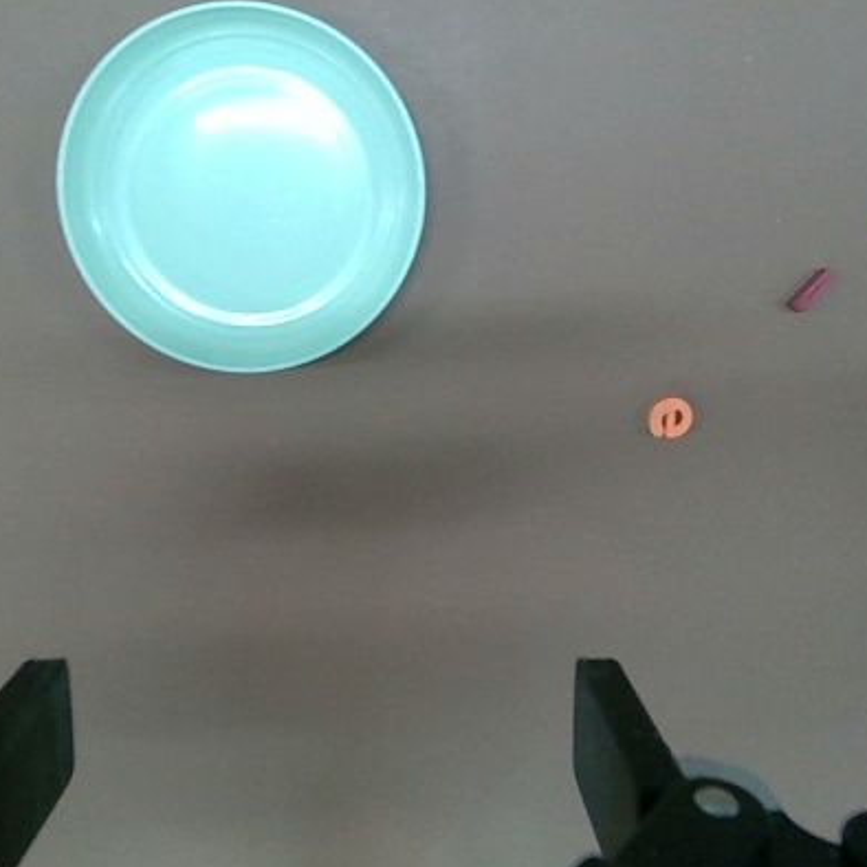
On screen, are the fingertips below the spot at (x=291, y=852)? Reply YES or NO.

NO

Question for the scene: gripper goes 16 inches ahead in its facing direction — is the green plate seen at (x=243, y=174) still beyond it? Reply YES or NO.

NO

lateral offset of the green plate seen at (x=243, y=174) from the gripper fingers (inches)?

2.6 inches to the left

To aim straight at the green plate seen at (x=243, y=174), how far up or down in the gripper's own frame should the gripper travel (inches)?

5.3 inches up

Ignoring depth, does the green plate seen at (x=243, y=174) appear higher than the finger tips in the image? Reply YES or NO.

YES

